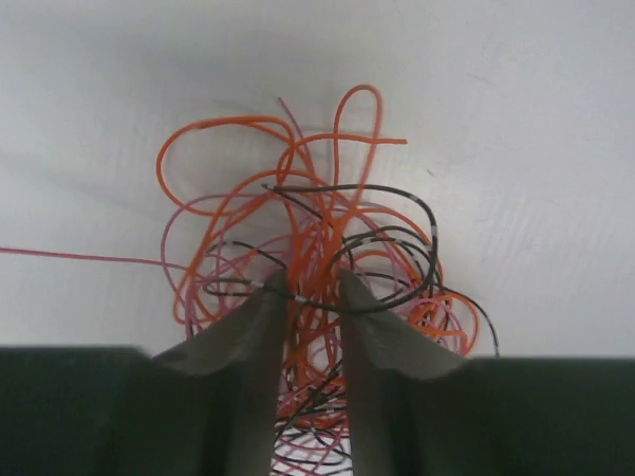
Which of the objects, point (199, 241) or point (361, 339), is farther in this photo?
point (199, 241)

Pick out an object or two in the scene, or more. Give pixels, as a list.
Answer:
- cables (292,180)

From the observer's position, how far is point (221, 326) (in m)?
0.10

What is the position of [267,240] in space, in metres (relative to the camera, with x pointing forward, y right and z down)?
(0.181, -0.022, 0.001)

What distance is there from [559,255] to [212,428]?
190mm

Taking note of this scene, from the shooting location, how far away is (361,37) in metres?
0.17

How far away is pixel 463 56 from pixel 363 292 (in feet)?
0.39

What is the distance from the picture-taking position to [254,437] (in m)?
0.08

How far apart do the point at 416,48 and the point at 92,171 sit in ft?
0.48

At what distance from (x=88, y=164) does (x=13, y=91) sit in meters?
0.04

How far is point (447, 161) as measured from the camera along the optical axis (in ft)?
0.60

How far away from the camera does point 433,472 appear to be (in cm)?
4.6

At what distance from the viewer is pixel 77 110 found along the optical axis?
6.62 inches

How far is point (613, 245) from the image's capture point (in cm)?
19.6

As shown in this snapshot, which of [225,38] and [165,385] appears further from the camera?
[225,38]

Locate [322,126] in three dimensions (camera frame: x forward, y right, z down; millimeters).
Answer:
(176, 2, -48)

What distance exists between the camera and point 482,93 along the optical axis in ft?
0.59

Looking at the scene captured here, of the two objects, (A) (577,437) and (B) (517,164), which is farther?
(B) (517,164)
